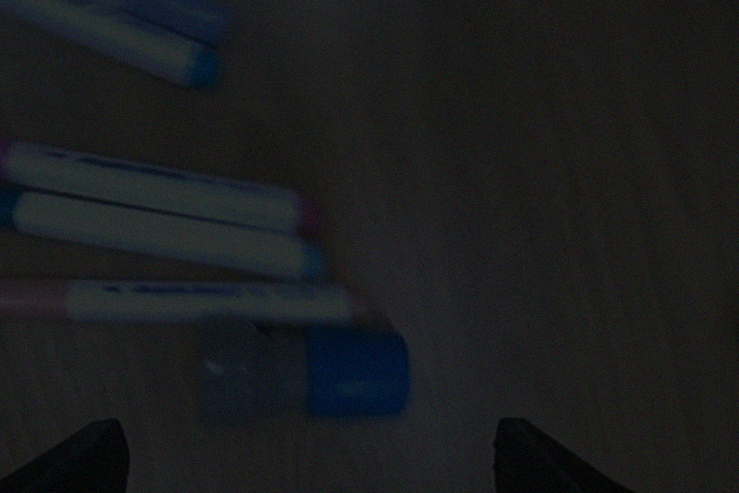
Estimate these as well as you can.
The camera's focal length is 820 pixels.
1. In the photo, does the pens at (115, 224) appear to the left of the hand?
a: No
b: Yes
b
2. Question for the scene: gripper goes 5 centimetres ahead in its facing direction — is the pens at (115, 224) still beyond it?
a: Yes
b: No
a
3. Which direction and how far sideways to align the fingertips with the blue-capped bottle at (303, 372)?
0.4 centimetres to the left
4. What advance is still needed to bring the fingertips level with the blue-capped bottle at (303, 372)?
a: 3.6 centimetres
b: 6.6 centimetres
b
